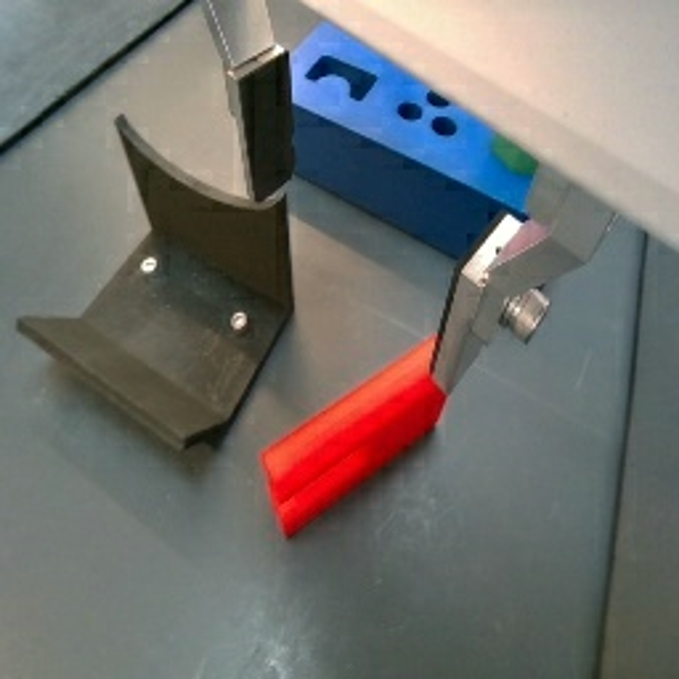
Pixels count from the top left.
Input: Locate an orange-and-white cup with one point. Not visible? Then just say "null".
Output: null
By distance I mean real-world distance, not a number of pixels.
Input: Report the point-to-point distance between the spot at pixel (144, 362) and the spot at pixel (640, 454). Answer in a sentence.
Output: I'd say 28.8 cm.
Input: How far apart, point to point, are the spot at pixel (568, 603) and the spot at pixel (287, 258)? Tell me briefly.
Output: Straight line: 20.3 cm.
